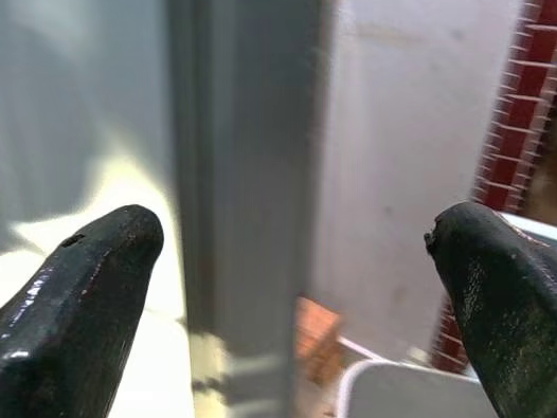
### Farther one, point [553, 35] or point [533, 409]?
Point [553, 35].

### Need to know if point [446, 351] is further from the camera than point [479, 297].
Yes.

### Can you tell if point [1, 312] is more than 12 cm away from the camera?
No.

